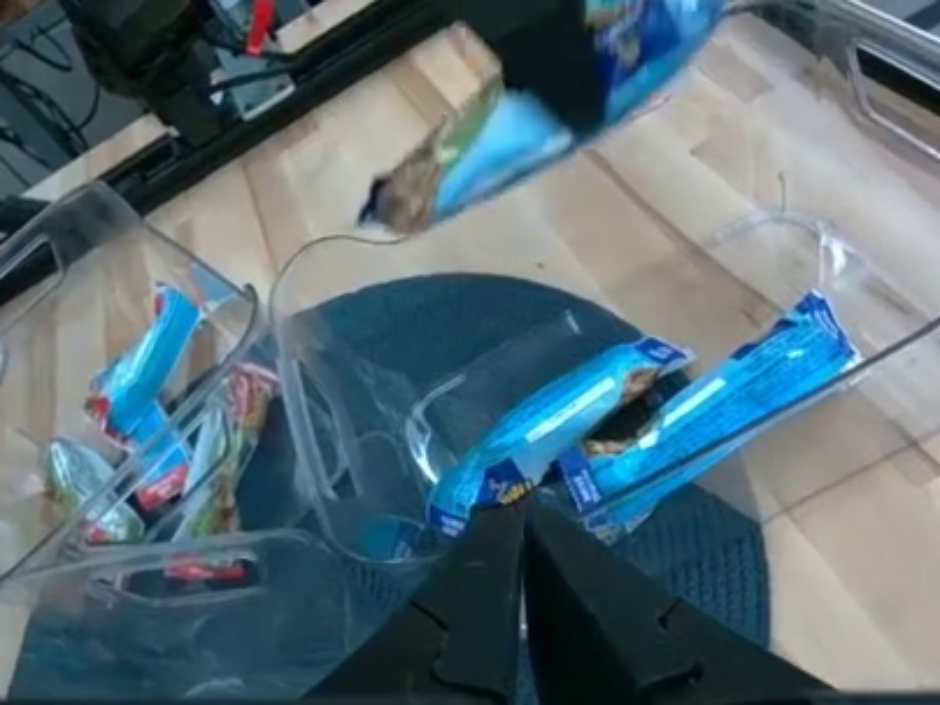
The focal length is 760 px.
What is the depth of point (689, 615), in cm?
7.3
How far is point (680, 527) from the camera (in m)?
0.303
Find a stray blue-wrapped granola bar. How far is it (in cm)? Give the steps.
Location: (782, 368)
Edge pixels: (578, 504), (842, 330)
Span in the image = sqrt((842 - 578)**2 + (504 - 330)**2) = 316 px
Actual span ~ 12.9 cm
Depth = focal length * actual span / span in the image = 760 * 12.9 / 316 = 31.0 cm
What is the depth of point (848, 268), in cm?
34.4
